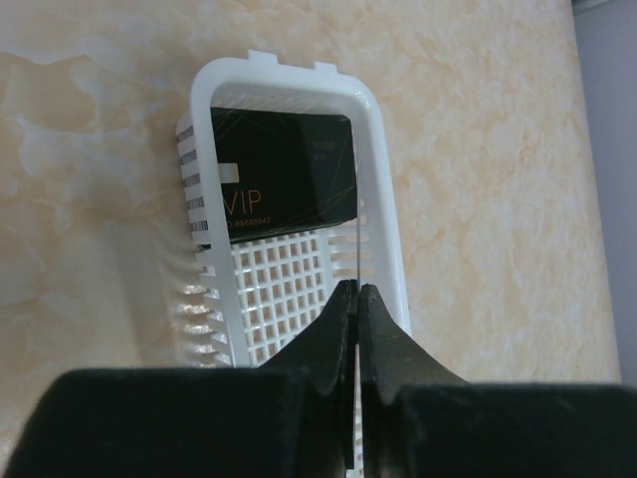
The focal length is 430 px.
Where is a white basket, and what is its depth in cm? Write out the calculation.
Pixel: (269, 279)
Edges: (188, 213), (393, 197)
Apparent span = √((393 − 188)² + (213 − 197)²) = 206 px
Real span ≈ 10.3 cm
Distance = focal length × real span / apparent span = 430 × 10.3 / 206 = 21.5 cm
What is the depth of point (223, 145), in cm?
18.3
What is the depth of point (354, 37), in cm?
27.6
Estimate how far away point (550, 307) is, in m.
0.493
